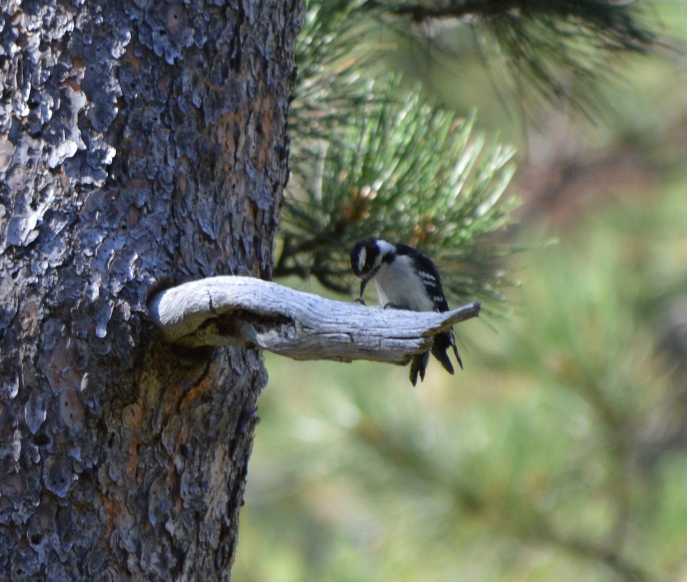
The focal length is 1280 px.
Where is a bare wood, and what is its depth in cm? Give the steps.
Location: (294, 320)
Edge pixels: (148, 307), (475, 315)
Size in pixels = √((475 - 148)² + (315 - 307)²) = 327 px
True size ≈ 32.0 cm
Depth = focal length · true size / size in pixels = 1280 · 32.0 / 327 = 125.3 cm
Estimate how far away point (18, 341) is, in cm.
131.2
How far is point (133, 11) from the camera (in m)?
1.363
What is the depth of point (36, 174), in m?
1.334
